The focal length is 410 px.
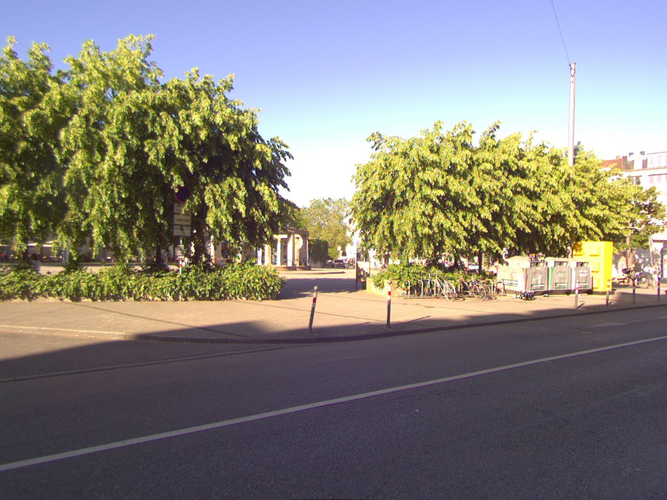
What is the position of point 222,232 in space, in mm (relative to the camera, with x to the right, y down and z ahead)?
(-3711, -575, 13745)

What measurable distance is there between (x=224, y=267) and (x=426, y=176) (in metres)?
8.00

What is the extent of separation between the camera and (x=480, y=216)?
1733 centimetres

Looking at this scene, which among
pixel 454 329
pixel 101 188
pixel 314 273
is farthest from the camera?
pixel 314 273

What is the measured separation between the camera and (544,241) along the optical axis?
19459 mm

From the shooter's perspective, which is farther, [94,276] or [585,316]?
[94,276]

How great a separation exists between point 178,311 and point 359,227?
28.9 ft

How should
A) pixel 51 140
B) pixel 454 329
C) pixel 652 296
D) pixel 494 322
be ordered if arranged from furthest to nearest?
pixel 652 296 → pixel 51 140 → pixel 494 322 → pixel 454 329

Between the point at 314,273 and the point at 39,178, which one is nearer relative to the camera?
the point at 39,178

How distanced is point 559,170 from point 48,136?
20192 mm

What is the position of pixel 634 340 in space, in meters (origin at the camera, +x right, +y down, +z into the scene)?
(5.68, 1.64, 7.75)

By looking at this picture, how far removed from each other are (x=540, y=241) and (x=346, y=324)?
14.6 metres

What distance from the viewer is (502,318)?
36.6 feet

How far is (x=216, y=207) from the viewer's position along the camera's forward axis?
1320 centimetres

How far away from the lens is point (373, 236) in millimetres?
16294

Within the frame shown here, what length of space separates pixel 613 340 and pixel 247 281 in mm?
10199

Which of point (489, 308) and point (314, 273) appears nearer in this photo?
point (489, 308)

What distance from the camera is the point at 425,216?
1573cm

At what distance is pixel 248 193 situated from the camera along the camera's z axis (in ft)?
46.2

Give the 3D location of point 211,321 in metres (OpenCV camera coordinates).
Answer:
(-2.83, 1.58, 9.48)

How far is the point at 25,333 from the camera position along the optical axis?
810 cm

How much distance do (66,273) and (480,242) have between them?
1502 centimetres

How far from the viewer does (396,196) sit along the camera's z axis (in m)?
16.5
